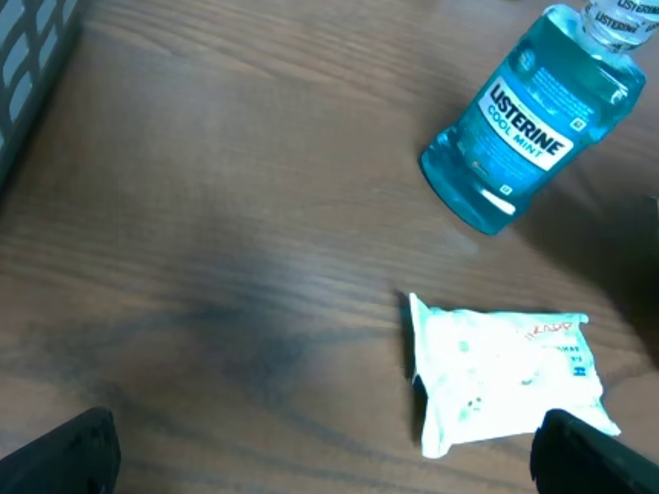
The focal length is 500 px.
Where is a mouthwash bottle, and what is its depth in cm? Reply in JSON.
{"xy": [535, 117], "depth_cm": 26.5}
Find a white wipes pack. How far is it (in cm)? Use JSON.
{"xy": [503, 376], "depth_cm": 27.0}
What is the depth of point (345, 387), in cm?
26.8
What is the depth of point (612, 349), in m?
0.330
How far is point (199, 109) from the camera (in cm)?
32.6
